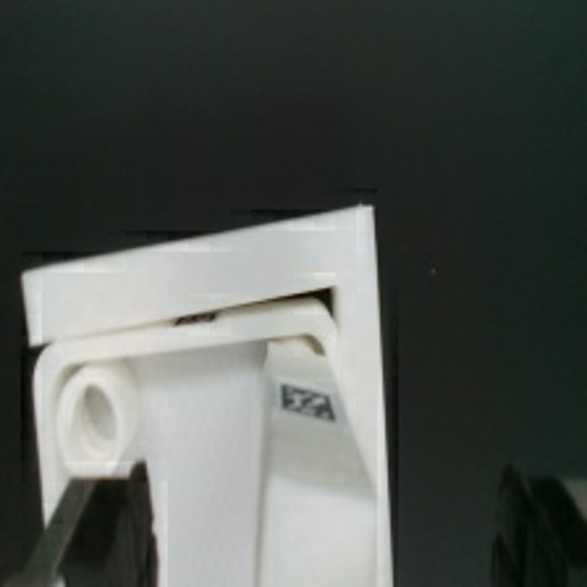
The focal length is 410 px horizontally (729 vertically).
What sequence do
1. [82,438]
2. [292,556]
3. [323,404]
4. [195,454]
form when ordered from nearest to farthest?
[292,556]
[323,404]
[82,438]
[195,454]

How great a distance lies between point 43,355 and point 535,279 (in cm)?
26.9

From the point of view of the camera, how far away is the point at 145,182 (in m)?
0.23

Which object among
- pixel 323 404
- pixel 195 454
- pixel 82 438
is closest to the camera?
pixel 323 404

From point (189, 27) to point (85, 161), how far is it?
70mm

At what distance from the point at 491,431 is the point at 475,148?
96mm

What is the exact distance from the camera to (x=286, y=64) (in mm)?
228

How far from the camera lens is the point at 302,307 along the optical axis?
8.29 inches

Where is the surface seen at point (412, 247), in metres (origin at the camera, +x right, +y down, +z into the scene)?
(0.067, -0.013, 0.240)

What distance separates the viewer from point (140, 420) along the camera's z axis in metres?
0.23

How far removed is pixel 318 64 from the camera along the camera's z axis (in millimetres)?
230

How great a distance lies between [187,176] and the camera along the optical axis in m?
0.23

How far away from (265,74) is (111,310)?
10.7 cm

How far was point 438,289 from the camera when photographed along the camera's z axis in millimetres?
243

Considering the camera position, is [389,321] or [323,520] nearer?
[323,520]

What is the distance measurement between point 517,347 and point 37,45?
286mm

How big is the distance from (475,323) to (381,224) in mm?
66

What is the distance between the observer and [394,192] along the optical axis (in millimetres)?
237

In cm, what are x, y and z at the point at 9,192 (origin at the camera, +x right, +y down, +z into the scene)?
(-15.6, -2.9, 22.4)

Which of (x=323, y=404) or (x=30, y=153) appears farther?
(x=30, y=153)

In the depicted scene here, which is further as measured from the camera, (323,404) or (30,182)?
(30,182)

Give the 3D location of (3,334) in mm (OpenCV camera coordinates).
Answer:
(-162, 14, 228)

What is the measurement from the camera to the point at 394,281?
0.24 m
